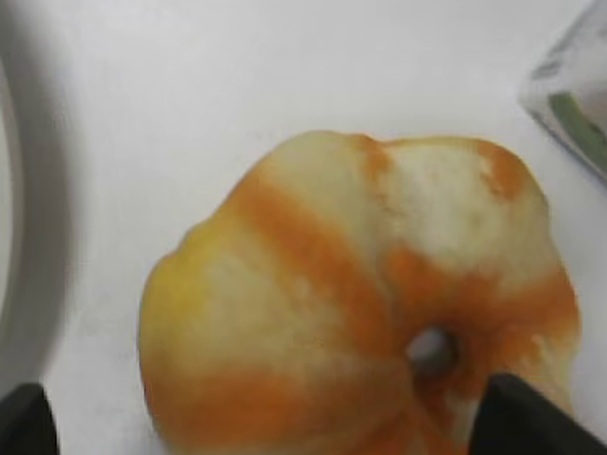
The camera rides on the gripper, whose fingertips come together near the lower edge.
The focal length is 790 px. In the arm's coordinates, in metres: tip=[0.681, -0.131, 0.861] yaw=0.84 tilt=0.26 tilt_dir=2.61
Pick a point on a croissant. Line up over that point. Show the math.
Croissant: pixel (353, 347)
Spot straight below the gripper: (272, 399)
Gap right in the picture ≈ 0.015 m
Gap up in the picture ≈ 0.009 m
Picture right, in the arm's axes = (cos(yaw), sin(yaw)) = (cos(0.84), sin(0.84)) = (0.667, 0.745)
Picture up, in the arm's axes = (-sin(yaw), cos(yaw)) = (-0.745, 0.667)
Move = gap right × picture right + gap up × picture up = 0.015 × (0.667, 0.745) + 0.009 × (-0.745, 0.667) = (0.003, 0.017) m
Target = tip + move = (0.681, -0.131) + (0.003, 0.017) = (0.684, -0.114) m
Distance to move = √(0.003² + 0.017²) = 0.017 m
Already lined up (within 0.02 m)? 0.017 < 0.02, so yes
